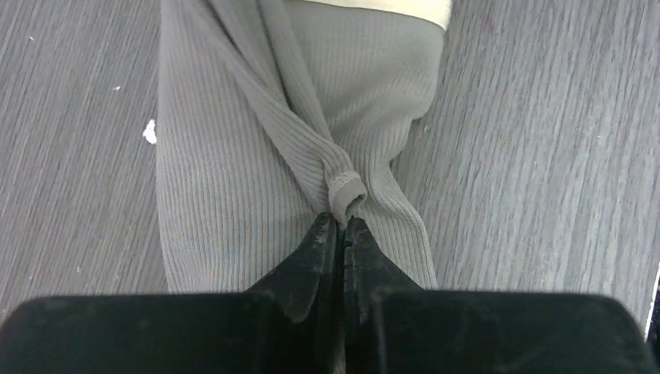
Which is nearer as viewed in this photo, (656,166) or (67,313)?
(67,313)

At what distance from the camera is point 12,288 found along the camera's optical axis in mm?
185

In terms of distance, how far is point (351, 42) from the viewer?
149 mm

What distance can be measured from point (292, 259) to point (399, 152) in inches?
2.66

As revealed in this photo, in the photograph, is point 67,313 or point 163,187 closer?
point 67,313

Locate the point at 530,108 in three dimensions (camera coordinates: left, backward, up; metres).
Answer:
(-0.069, -0.145, 0.027)

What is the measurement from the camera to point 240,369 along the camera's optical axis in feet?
0.106

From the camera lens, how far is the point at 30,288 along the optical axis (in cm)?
18.3

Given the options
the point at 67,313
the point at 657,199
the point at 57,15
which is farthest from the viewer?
the point at 57,15

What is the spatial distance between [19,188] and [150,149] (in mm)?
66

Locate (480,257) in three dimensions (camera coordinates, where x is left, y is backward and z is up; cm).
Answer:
(-5.1, -14.3, -2.4)

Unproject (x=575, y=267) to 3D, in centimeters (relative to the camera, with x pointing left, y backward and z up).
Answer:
(-7.9, -13.5, -2.6)

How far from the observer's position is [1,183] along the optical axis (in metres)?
0.194

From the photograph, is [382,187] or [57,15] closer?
[382,187]

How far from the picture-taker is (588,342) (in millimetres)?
31

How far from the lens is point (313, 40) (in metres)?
0.151

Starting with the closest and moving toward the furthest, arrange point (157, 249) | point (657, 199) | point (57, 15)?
point (657, 199) → point (157, 249) → point (57, 15)

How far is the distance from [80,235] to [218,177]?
0.081 meters

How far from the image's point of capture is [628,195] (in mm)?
134

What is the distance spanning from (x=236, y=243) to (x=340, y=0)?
93mm

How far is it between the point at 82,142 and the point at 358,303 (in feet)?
0.532

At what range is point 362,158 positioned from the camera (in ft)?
0.473

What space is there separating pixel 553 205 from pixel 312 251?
0.279 ft
